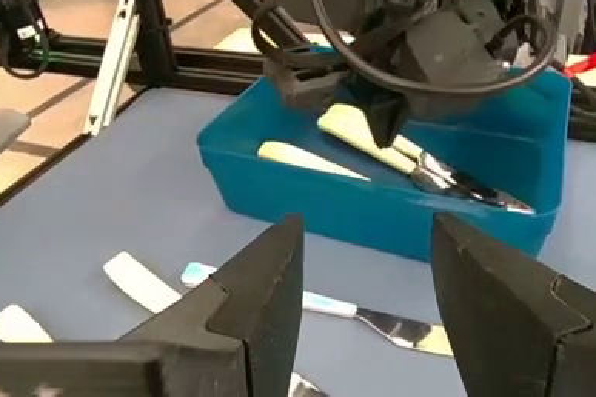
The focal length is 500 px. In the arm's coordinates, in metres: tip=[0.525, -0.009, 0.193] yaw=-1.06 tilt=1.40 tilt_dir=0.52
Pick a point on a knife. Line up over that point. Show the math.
Knife: at (421, 336)
Spot straight below the gripper: below the image
Gap right in the image ≈ 0.036 m
Gap up in the image ≈ 0.120 m
Image right, in the arm's axes = (cos(yaw), sin(yaw)) = (cos(-1.06), sin(-1.06)) = (0.489, -0.872)
Image up, in the arm's axes = (-sin(yaw), cos(yaw)) = (0.872, 0.489)
Move = gap right × image right + gap up × image up = 0.036 × (0.489, -0.872) + 0.120 × (0.872, 0.489) = (0.122, 0.027) m
Goal = tip + move = (0.525, -0.009) + (0.122, 0.027) = (0.647, 0.018) m
Distance to move = √(0.122² + 0.027²) = 0.125 m
Lined up to begin with (within 0.02 m)? 0.125 ≥ 0.02, so no
